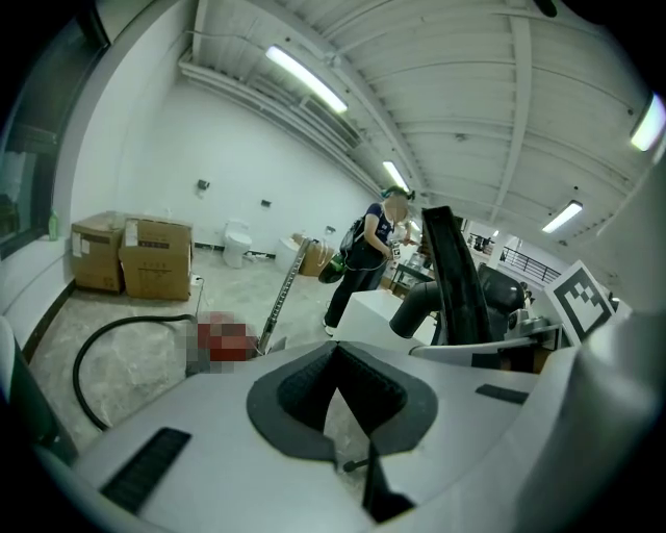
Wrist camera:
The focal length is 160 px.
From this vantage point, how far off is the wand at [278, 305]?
Maybe 0.56 metres.
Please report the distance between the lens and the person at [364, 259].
It's roughly 1.42 metres from the lens.
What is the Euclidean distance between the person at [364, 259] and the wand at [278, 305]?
1.01 metres
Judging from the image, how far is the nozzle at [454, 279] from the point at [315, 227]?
Roughly 3.52 metres.
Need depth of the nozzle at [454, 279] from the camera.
0.15 metres.
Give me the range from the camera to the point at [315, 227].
I'd say 3.52 metres.
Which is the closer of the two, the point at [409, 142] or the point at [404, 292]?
The point at [409, 142], I think.
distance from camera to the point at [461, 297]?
0.14 metres or so.
